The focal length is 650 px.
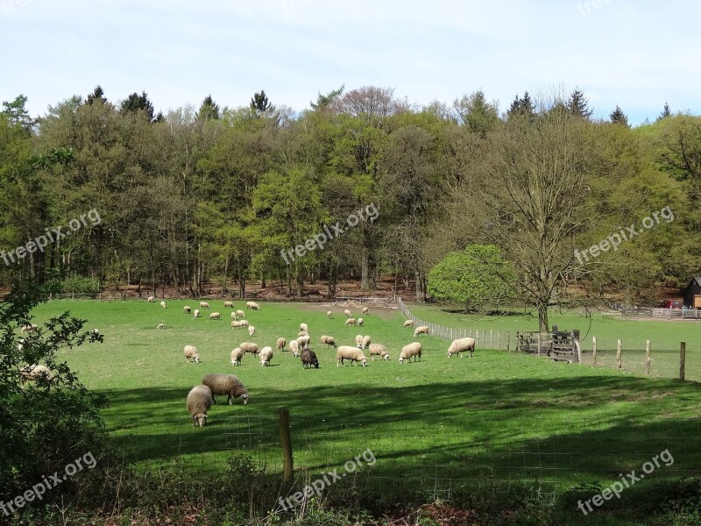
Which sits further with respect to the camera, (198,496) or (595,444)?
(595,444)

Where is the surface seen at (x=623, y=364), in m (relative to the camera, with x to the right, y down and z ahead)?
(14.27, 5.29, 33.84)

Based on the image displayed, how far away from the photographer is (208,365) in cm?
3272

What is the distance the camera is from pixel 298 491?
959 centimetres

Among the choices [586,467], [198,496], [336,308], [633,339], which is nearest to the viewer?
[198,496]

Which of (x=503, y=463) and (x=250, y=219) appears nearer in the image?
(x=503, y=463)

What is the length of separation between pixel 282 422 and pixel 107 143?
223 feet

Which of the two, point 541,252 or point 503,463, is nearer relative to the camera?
point 503,463

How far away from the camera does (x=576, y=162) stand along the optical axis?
4016cm

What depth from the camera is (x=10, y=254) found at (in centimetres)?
1123

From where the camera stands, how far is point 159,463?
40.4ft

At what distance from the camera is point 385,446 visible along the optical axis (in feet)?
46.9

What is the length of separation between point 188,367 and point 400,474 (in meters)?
21.9

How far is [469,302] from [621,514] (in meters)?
58.4

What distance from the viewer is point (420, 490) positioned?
10.2 meters

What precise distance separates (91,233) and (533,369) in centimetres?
5540

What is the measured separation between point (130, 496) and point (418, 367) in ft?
74.6

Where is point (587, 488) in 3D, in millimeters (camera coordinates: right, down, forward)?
(3768, 3587, 10289)

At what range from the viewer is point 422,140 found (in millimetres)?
77938

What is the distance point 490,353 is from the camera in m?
37.3

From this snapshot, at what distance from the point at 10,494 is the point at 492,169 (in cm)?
4398

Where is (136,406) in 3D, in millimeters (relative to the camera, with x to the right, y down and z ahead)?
(-6900, 4614, 20844)

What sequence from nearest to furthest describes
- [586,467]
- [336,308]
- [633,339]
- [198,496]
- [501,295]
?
[198,496] < [586,467] < [501,295] < [633,339] < [336,308]
